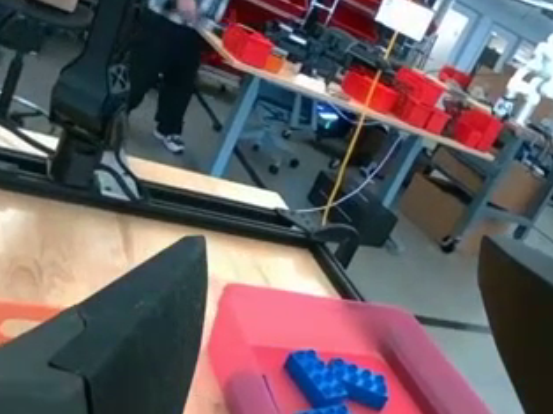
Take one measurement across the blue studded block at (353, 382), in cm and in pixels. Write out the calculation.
Actual size: about 6.4 cm
Edges: (332, 374), (388, 396)
Size in pixels = sqrt((388 - 332)^2 + (396 - 374)^2) = 60 px
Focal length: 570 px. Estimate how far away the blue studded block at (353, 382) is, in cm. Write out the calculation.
Depth = focal length * actual size / size in pixels = 570 * 6.4 / 60 = 60.8 cm
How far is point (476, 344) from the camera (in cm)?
277.9
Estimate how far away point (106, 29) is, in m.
0.628
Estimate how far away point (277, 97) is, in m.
3.662
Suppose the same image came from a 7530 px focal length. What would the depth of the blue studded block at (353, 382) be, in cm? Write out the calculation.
Depth = focal length * actual size / size in pixels = 7530 * 6.4 / 60 = 803.2 cm
